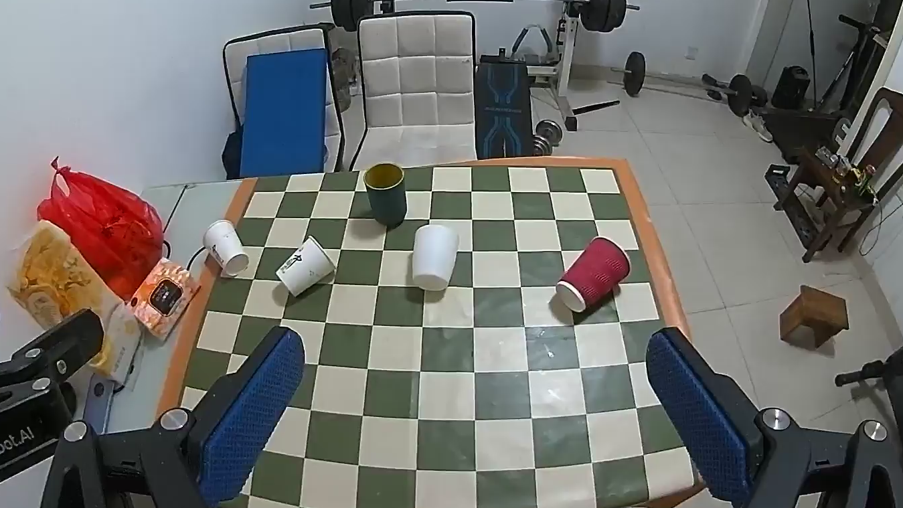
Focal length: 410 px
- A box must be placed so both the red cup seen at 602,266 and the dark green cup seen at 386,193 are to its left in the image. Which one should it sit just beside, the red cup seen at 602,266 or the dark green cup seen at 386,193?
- the red cup
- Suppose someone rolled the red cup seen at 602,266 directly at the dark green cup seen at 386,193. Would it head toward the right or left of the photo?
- left
